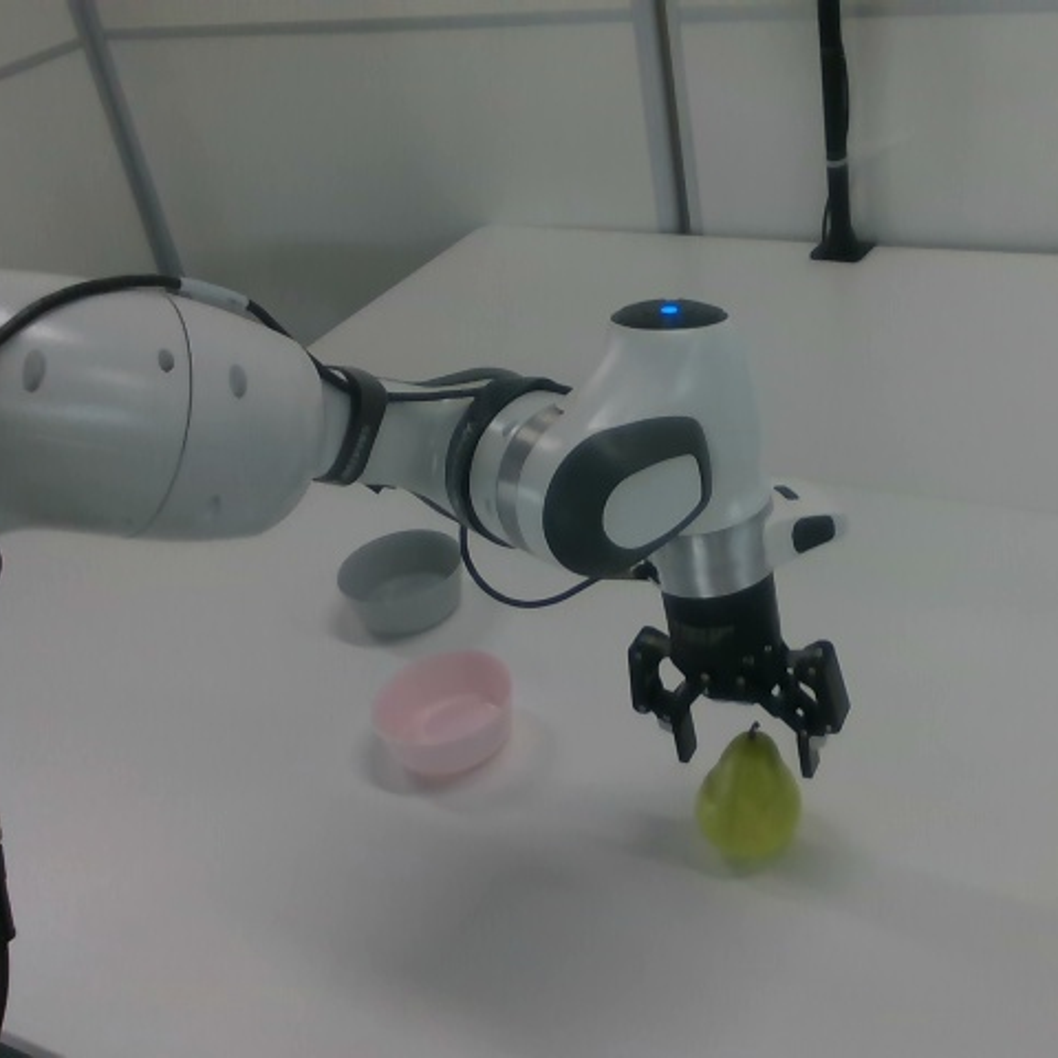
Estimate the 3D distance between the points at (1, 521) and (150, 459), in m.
0.062
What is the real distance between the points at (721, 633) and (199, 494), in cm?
37.8
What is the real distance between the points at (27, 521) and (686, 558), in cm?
38.8
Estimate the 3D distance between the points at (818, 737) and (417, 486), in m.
0.323
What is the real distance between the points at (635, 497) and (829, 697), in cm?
22.9
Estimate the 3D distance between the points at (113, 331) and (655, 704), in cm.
50.2
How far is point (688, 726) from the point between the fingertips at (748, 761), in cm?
4.9
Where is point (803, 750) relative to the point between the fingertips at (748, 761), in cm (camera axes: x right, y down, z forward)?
3.5, -1.4, -4.0
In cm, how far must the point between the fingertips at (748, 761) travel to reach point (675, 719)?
6.2
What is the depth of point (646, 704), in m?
0.941
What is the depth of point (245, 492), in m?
0.581
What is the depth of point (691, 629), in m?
0.857
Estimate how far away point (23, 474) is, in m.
0.527
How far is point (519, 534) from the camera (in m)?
0.752
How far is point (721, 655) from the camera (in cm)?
85.9
